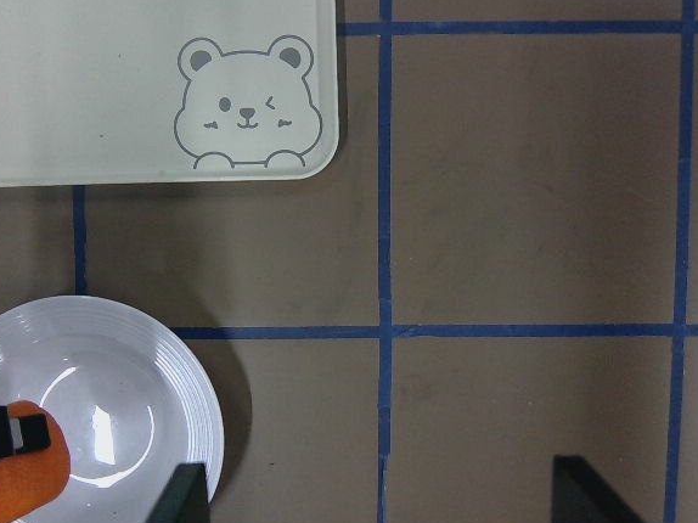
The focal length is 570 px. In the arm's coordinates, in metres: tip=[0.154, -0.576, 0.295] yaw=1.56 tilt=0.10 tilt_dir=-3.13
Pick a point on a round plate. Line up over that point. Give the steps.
Round plate: pixel (128, 392)
Going straight down, the gripper lands at: (352, 335)
Error right in the image ~ -0.182 m
Error up in the image ~ -0.040 m
Image right, in the arm's axes = (cos(yaw), sin(yaw)) = (cos(1.56), sin(1.56)) = (0.011, 1.000)
Image up, in the arm's axes = (-sin(yaw), cos(yaw)) = (-1.000, 0.011)
Move = error right * image right + error up * image up = -0.182 * (0.011, 1.000) + (-0.040) * (-1.000, 0.011) = (0.038, -0.182) m
New position = tip + move = (0.154, -0.576) + (0.038, -0.182) = (0.192, -0.758) m
Length of the move = sqrt(0.038**2 + (-0.182)**2) = 0.186 m
Lined up to begin with (within 0.02 m)? 0.186 >= 0.02, so no
